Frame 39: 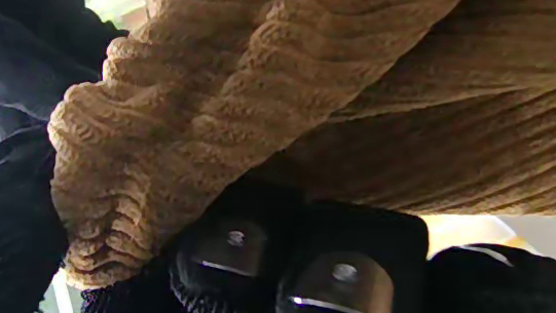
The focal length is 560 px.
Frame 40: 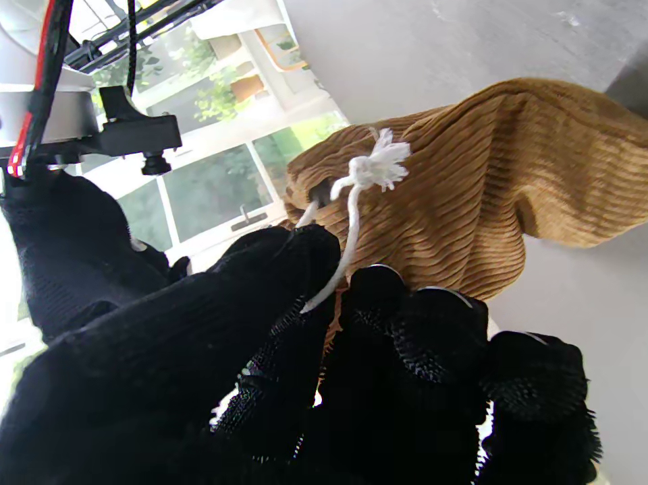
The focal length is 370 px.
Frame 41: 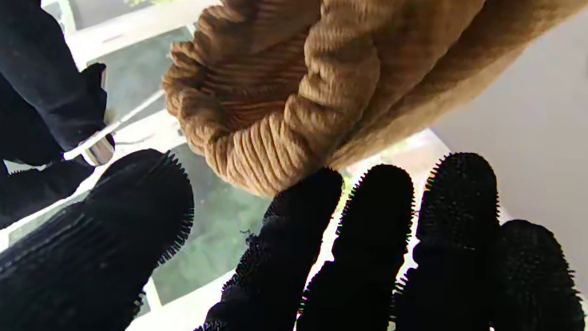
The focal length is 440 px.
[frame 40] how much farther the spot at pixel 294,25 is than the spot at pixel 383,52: 17 inches
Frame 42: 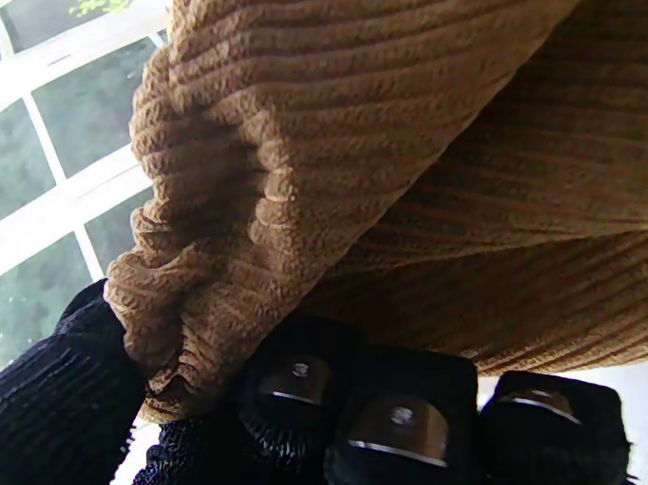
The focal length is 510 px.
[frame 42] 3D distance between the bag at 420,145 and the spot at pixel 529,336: 3 inches
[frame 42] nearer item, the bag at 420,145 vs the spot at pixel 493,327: the bag at 420,145
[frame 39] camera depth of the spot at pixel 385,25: 4 inches
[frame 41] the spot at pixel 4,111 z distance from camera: 7 inches
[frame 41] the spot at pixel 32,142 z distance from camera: 8 inches
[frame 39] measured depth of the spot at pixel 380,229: 4 inches
